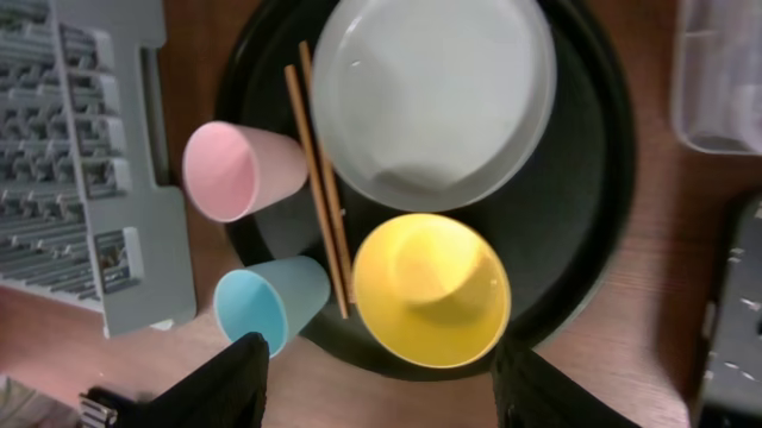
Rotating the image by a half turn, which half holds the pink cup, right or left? right
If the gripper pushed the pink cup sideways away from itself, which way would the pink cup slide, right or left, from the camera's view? left
